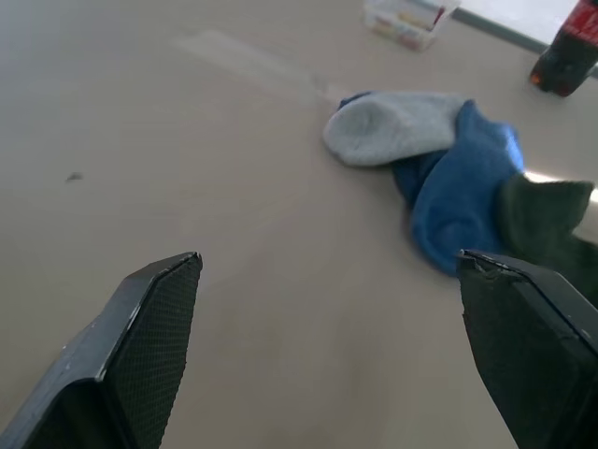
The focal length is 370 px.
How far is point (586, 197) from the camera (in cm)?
25.8
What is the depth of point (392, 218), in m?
0.252
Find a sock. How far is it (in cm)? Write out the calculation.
Position in the image: (377, 128)
Endpoints: (324, 129), (454, 129)
Apparent span = 454 - 324 = 130 px
Actual span ≈ 9.6 cm
Depth = focal length · actual span / apparent span = 370 · 9.6 / 130 = 27.3 cm
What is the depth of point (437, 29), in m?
0.475
